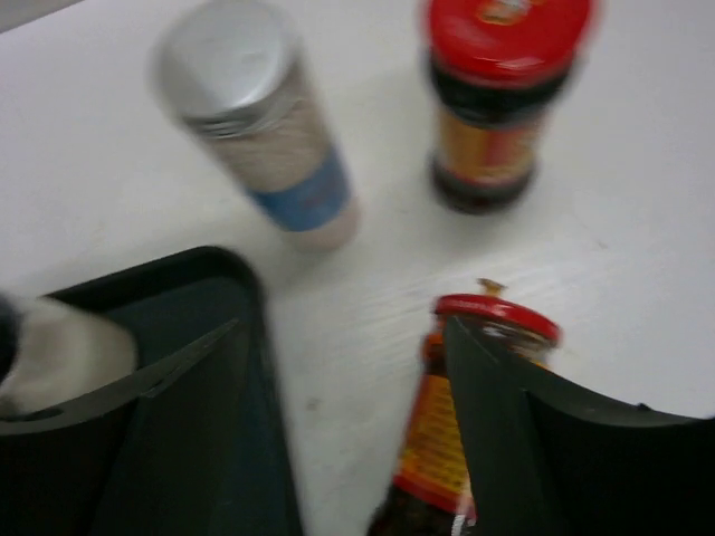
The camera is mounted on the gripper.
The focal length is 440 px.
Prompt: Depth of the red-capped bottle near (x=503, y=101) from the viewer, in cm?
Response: approximately 17.7 cm

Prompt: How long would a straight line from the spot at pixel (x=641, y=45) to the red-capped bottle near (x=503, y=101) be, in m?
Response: approximately 0.210 m

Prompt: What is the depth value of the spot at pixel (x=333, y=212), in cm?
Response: approximately 24.7 cm

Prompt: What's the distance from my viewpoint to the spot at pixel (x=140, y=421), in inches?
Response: approximately 3.1 in

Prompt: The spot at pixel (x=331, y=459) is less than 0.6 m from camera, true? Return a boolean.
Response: true

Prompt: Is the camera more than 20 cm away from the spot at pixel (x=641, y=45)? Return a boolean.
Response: true

